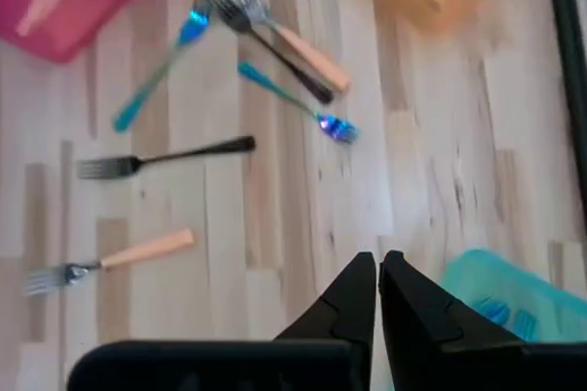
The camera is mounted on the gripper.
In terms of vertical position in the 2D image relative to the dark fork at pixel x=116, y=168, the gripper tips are further down.
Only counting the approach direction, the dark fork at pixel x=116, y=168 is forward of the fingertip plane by 33 cm.
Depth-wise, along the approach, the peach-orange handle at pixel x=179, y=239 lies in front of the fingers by 29 cm.
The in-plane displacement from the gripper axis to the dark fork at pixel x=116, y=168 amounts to 28 cm to the left and 6 cm down.
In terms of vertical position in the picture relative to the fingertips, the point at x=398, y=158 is further up.
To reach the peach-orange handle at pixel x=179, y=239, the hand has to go left.
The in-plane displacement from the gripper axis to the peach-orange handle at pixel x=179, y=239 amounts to 20 cm to the left and 13 cm down.
